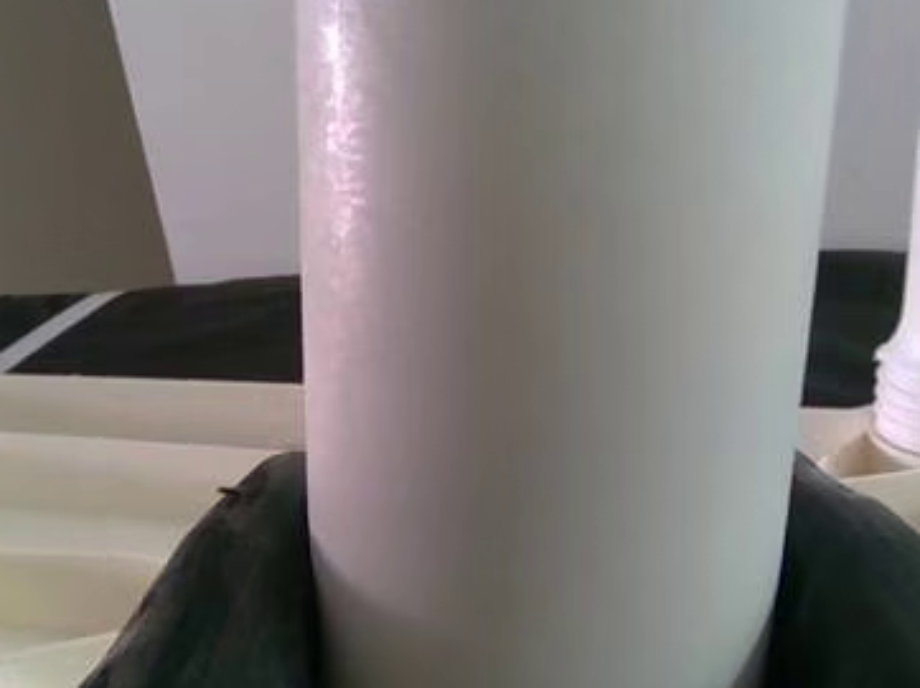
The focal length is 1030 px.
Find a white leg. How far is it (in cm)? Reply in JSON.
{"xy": [575, 8], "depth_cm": 5.7}
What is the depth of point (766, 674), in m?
0.072
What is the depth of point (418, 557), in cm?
6.6
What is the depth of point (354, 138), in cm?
6.4
